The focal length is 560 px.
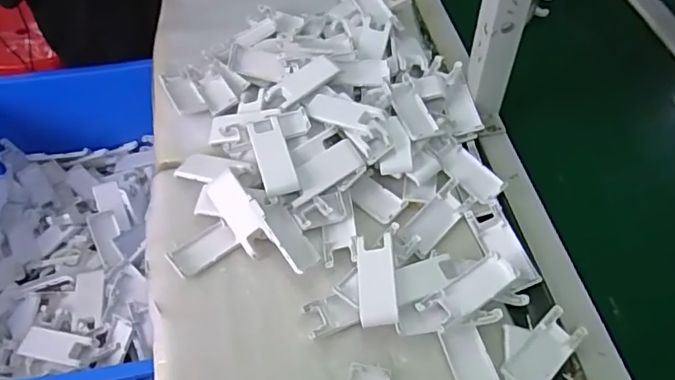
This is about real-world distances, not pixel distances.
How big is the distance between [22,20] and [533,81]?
109.2 centimetres

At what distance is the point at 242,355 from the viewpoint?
1.806 feet

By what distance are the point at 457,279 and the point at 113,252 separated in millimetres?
505

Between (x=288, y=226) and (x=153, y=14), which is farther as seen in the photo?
(x=153, y=14)

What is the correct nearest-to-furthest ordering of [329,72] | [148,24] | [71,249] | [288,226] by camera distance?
1. [288,226]
2. [329,72]
3. [71,249]
4. [148,24]

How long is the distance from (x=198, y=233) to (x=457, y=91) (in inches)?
14.67

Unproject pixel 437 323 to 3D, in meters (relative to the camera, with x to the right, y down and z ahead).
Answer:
(0.099, 0.132, 0.549)

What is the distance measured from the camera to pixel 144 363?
59.0cm

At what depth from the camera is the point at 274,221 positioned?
0.600m

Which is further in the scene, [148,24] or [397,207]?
[148,24]

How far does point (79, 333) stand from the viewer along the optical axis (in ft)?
2.338

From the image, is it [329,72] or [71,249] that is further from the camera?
[71,249]

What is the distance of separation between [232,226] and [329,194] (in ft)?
0.379

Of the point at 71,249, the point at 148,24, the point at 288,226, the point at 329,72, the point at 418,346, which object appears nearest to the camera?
the point at 418,346

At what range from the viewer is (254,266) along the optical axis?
605 mm

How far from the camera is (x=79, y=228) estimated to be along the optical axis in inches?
33.57

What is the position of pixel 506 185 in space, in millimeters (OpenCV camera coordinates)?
(197, -5, 648)

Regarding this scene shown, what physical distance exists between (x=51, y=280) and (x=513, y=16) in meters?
0.709

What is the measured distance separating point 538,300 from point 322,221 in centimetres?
24.2

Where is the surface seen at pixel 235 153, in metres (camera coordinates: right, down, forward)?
(-0.120, -0.043, 0.655)

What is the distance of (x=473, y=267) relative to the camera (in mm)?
577

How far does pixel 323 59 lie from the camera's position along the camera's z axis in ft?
2.385

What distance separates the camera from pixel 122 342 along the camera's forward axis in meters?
0.704
